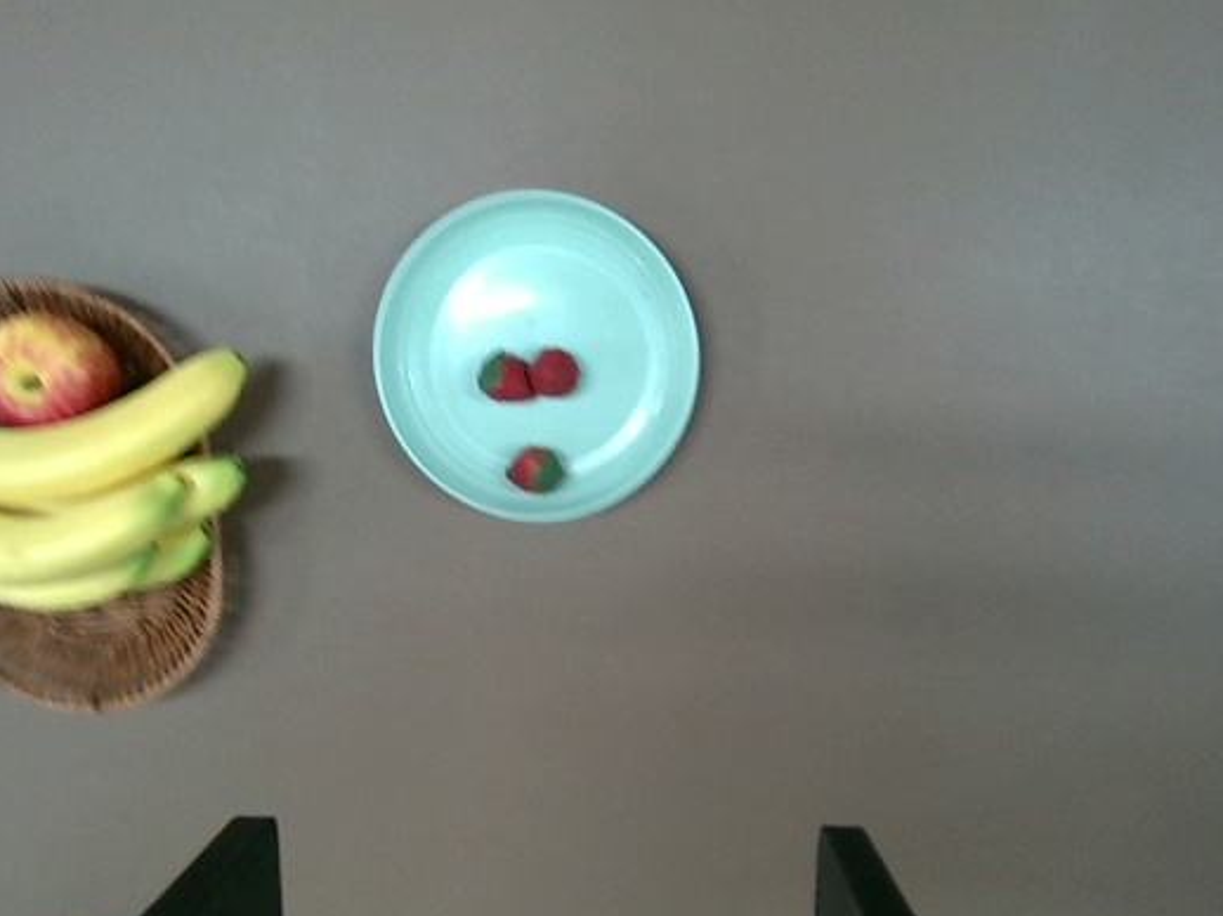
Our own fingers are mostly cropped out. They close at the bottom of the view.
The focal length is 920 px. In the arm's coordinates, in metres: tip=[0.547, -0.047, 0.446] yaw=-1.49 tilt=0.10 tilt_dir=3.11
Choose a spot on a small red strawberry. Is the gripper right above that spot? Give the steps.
Small red strawberry: pixel (534, 473)
Where the gripper would land: (597, 506)
Offset right in the picture ~ -0.039 m
Offset up in the picture ~ 0.022 m
Picture right, in the arm's axes = (cos(yaw), sin(yaw)) = (cos(-1.49), sin(-1.49)) = (0.081, -0.997)
Picture up, in the arm's axes = (-sin(yaw), cos(yaw)) = (0.997, 0.081)
Move = offset right * picture right + offset up * picture up = -0.039 * (0.081, -0.997) + 0.022 * (0.997, 0.081) = (0.019, 0.041) m
Goal = tip + move = (0.547, -0.047) + (0.019, 0.041) = (0.566, -0.006) m
Distance to move = sqrt(0.019**2 + 0.041**2) = 0.045 m
Lined up (within 0.02 m)? 0.045 >= 0.02, so no
